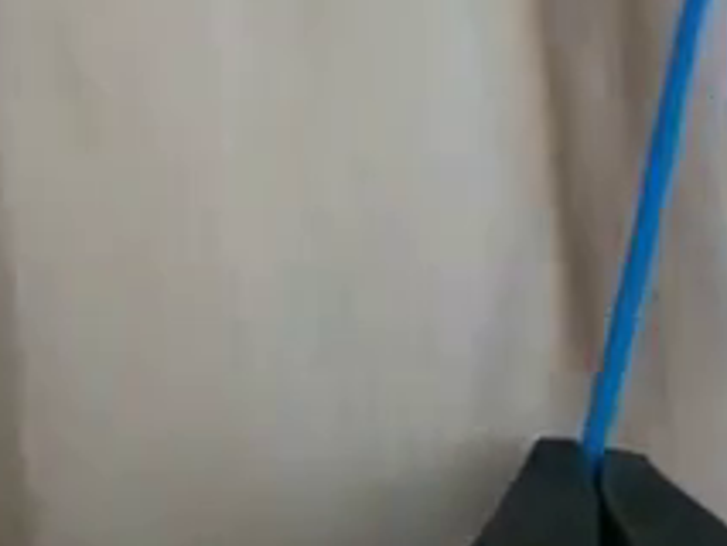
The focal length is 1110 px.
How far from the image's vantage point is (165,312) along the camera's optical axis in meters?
0.10

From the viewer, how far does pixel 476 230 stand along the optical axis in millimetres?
112

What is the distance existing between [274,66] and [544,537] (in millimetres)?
52

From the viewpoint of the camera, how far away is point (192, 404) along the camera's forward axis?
0.336 feet

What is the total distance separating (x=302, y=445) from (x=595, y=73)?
51mm

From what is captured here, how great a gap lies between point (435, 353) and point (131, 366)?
0.097 feet

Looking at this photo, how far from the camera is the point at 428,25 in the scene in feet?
0.37

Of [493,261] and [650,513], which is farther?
[493,261]

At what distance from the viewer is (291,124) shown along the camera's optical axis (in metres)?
0.11

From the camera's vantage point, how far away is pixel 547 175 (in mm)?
115

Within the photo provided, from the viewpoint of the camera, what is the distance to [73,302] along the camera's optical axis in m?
0.10

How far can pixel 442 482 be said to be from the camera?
109 millimetres

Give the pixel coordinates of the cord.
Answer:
[650,209]

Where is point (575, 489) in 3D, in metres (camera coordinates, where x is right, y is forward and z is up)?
(0.018, 0.090, -0.018)

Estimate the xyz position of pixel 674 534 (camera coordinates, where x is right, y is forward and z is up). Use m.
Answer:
(0.024, 0.080, -0.020)

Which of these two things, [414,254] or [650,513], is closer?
[650,513]

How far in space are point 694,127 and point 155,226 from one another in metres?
0.06
